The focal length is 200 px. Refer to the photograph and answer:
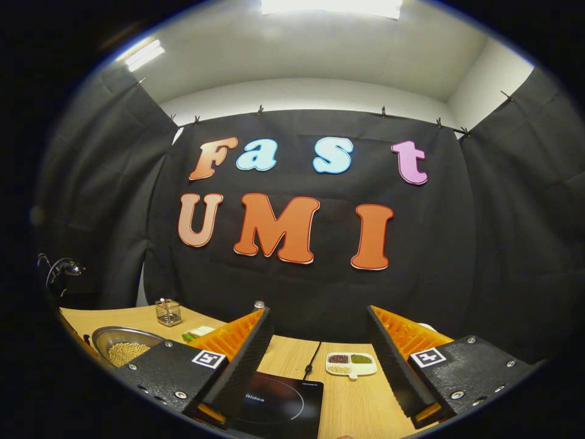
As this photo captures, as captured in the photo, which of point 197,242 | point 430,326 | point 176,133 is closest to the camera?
point 430,326

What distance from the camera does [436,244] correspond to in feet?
2.162

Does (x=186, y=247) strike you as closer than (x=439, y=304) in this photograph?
No

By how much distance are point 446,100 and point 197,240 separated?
11.003 ft

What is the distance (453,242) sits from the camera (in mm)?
629

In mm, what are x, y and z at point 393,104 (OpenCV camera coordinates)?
(1137, -1587, 1726)

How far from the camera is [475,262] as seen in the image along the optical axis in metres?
0.567

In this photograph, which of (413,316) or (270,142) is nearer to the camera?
(413,316)

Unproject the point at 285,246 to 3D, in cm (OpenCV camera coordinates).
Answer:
(-3.0, 12.3, 79.7)

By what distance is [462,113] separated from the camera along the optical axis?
1.344 meters

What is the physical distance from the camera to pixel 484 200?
578 mm

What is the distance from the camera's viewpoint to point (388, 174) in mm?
760

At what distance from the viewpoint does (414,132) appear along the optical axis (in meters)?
0.801

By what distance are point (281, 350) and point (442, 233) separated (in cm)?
83.3

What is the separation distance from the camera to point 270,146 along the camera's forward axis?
910 mm

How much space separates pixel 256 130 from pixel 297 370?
121.4 cm

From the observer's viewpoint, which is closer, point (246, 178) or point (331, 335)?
point (331, 335)

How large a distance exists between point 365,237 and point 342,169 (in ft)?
1.124

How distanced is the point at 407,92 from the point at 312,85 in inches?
51.09

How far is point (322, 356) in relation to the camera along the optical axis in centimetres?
49.2

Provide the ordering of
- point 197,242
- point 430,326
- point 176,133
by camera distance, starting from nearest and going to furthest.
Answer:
point 430,326 → point 197,242 → point 176,133

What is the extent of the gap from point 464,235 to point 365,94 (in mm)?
2180

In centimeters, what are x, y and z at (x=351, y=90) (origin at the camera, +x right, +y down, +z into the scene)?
(65.5, -181.3, 182.9)
